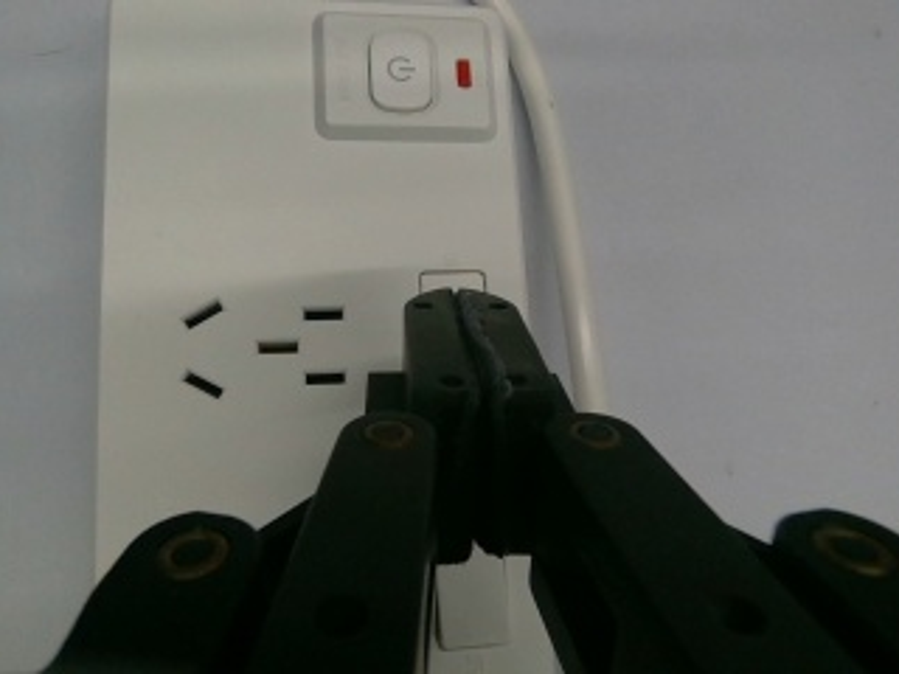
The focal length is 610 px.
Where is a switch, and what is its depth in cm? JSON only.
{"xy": [397, 51], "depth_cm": 13.0}
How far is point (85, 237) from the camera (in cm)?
14.1
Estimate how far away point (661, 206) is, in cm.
16.2
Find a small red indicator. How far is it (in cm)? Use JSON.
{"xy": [464, 63], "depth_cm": 13.2}
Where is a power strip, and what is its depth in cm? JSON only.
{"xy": [310, 161], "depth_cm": 12.6}
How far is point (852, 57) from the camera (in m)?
0.177
